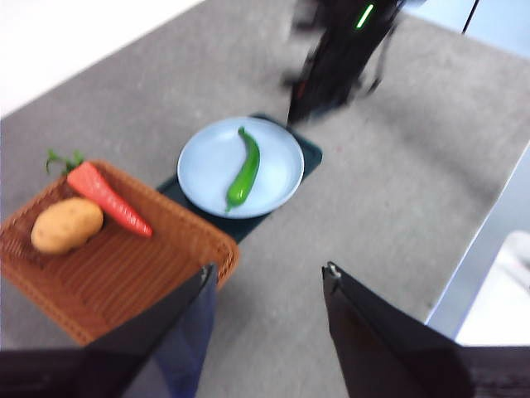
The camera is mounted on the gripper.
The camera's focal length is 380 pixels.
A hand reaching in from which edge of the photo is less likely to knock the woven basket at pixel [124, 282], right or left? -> right
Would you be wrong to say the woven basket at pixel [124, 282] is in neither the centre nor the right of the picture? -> no
